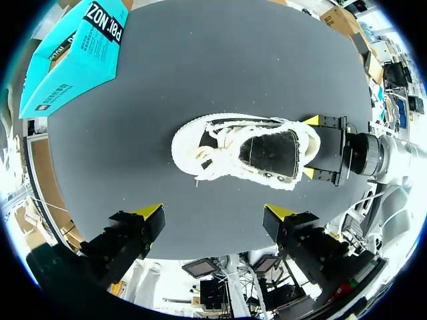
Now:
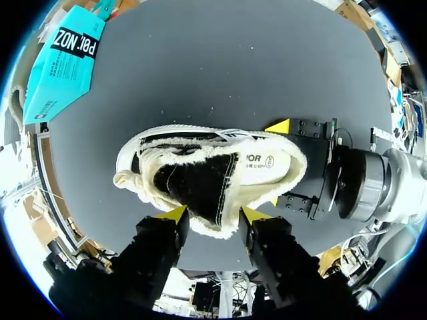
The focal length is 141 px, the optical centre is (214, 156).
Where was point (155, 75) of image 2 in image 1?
[203, 69]
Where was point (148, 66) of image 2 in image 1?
[194, 60]
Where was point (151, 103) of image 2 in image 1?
[200, 93]
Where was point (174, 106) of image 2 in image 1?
[223, 97]
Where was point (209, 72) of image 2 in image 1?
[250, 74]
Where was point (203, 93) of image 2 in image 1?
[246, 89]
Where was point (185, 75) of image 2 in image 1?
[231, 73]
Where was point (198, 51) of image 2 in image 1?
[239, 55]
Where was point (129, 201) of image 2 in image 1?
[166, 191]
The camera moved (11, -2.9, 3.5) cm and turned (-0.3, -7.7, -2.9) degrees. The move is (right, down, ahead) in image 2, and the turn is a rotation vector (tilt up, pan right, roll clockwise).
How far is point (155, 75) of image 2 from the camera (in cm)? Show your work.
Match in image 1: (203, 69)
Lens distortion: too large to triangulate
Depth ≈ 18.3 cm
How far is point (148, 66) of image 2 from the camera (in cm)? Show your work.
Match in image 1: (194, 60)
Lens distortion: too large to triangulate
Depth ≈ 17.9 cm
